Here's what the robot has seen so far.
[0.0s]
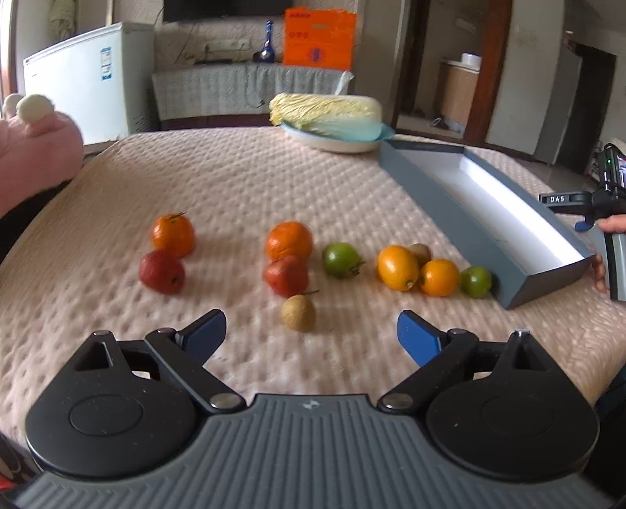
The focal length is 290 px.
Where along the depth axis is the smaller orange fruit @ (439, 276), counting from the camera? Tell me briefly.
About 21.4 cm.
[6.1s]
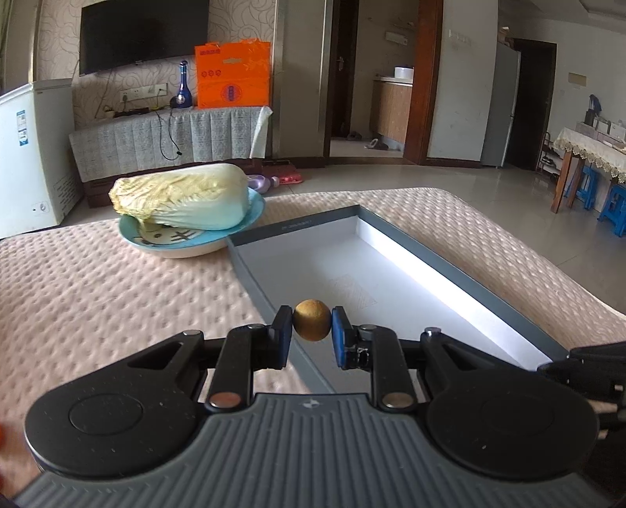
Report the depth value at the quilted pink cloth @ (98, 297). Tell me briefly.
Looks like 25.3 cm.
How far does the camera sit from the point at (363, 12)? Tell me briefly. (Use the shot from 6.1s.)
About 257.8 cm from the camera.
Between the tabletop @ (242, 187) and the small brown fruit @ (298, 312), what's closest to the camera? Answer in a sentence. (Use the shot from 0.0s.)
That would be the small brown fruit.
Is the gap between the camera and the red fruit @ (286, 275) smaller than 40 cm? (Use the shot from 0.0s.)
Yep
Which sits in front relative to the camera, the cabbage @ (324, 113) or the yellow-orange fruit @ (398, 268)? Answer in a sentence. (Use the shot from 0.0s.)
The yellow-orange fruit is the nearer one.
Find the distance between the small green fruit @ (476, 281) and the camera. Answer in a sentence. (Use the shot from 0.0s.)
The small green fruit @ (476, 281) sits about 21.9 cm away.
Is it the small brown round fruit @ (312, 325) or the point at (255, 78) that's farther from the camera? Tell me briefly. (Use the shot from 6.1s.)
Farther: the point at (255, 78)
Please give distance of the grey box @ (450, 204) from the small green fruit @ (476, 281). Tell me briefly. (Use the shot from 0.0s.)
~10.9 cm
